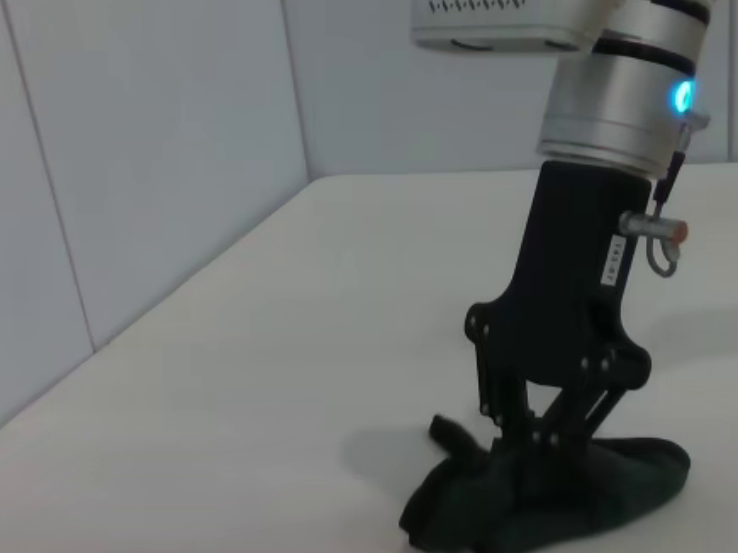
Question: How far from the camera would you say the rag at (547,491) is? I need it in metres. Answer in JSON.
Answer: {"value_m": 0.458}

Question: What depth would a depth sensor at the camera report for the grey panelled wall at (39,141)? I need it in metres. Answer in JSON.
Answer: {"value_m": 0.649}

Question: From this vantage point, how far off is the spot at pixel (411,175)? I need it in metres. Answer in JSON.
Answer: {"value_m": 0.996}

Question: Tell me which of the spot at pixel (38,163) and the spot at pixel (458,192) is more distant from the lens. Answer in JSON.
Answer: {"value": "spot at pixel (458,192)"}

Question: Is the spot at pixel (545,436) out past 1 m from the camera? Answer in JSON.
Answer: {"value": false}

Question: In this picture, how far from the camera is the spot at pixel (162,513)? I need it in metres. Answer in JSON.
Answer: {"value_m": 0.515}

